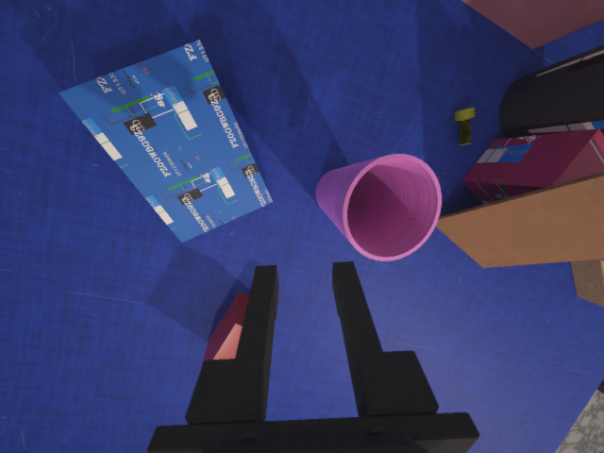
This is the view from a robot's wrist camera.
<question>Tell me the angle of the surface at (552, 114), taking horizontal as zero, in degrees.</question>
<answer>87</answer>
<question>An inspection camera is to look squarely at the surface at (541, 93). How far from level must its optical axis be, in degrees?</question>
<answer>4</answer>
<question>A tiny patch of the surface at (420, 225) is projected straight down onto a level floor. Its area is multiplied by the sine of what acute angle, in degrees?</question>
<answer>6</answer>
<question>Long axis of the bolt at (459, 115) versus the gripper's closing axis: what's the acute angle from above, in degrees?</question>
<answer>79</answer>
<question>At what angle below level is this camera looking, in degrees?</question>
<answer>71</answer>
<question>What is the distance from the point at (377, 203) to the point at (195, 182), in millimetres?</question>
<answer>173</answer>
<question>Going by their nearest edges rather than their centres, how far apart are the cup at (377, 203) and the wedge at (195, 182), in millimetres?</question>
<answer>47</answer>
